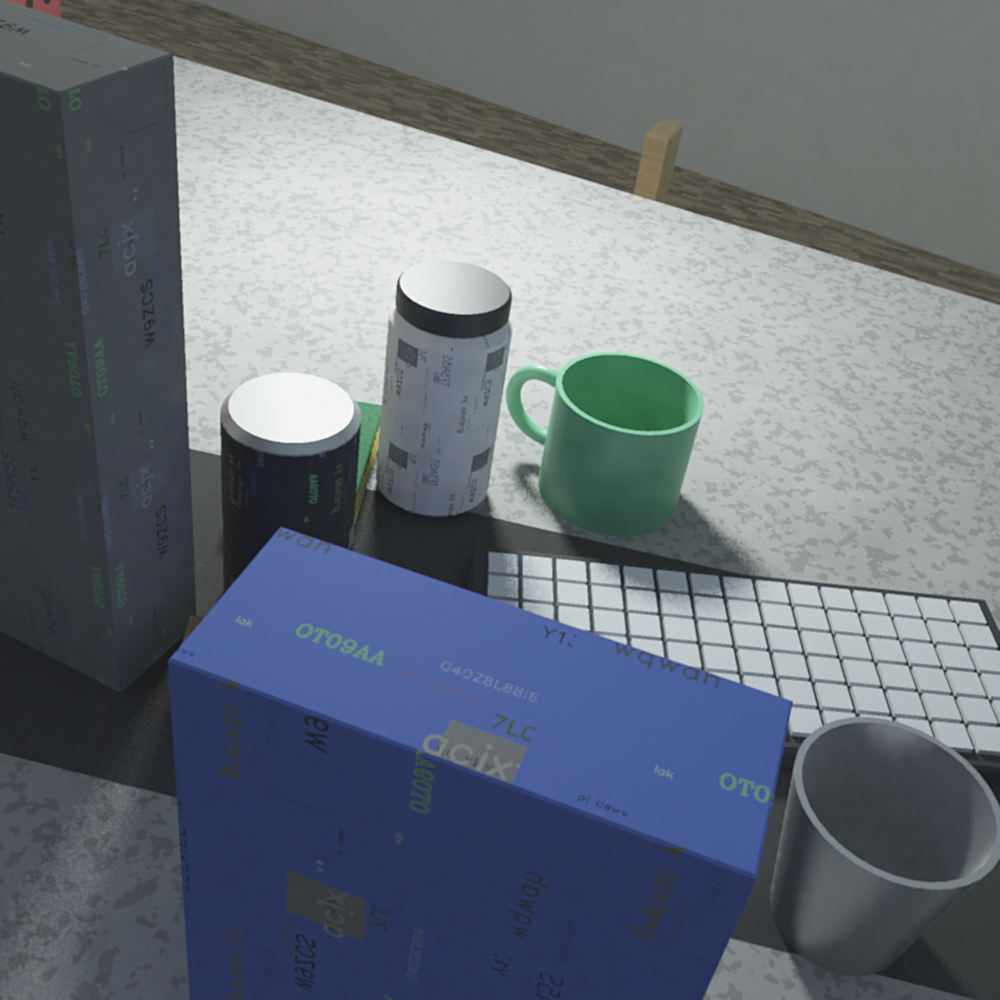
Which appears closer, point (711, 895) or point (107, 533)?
point (711, 895)

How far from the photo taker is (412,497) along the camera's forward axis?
684 millimetres

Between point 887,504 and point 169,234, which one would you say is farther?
point 887,504

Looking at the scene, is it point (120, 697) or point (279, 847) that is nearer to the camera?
point (279, 847)

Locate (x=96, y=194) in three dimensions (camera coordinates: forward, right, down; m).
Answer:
(0.419, -0.144, -0.109)

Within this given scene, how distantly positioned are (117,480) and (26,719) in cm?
13.3

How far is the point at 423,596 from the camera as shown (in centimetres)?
34.0

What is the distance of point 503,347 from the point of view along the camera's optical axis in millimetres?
639

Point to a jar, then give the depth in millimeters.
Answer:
[443, 386], 635 millimeters

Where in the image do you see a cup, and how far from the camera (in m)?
[887,825], 0.518 m

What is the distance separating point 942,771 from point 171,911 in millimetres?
324

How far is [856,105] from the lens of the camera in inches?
120.63

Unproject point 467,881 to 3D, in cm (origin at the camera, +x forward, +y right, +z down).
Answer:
(31.8, -0.9, 10.3)

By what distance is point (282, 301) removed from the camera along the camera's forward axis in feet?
2.871

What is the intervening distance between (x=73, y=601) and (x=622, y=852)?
339 millimetres

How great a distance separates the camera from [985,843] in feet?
1.525

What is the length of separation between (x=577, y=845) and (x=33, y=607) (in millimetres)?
359

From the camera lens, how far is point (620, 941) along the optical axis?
1.018 feet

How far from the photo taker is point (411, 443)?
2.171ft
